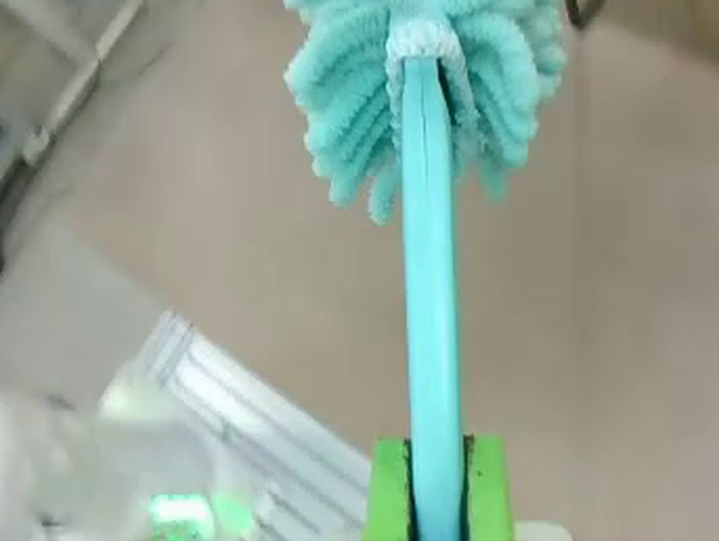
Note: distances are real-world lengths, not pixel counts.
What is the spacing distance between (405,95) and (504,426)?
1.442 feet

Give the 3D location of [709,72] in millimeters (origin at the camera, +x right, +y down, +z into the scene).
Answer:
(272, -154, 540)

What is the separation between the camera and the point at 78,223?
0.81 metres

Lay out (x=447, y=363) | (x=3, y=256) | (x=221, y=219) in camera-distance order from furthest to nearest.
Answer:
(x=3, y=256), (x=221, y=219), (x=447, y=363)

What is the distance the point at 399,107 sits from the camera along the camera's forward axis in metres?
0.14

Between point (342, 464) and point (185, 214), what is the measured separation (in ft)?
0.99

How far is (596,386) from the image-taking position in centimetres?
51.6

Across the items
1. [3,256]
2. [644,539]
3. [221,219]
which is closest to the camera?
[644,539]

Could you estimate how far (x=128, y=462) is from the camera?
66.0 cm

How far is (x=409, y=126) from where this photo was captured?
0.13 metres

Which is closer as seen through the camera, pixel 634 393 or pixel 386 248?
pixel 634 393

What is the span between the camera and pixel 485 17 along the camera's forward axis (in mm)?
137

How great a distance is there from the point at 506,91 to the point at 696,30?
1.648ft

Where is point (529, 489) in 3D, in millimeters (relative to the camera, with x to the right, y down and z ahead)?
(119, 154, 514)

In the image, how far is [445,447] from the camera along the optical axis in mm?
128

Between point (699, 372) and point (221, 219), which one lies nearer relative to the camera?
point (699, 372)

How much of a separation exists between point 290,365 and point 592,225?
27.0cm

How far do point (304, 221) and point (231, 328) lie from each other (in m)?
0.12

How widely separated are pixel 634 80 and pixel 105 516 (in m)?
0.58

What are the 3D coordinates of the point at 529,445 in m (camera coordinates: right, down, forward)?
(0.120, 0.124, 0.525)

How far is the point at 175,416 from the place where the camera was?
682mm

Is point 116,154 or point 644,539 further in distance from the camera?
point 116,154

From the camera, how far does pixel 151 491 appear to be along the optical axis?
26.57 inches
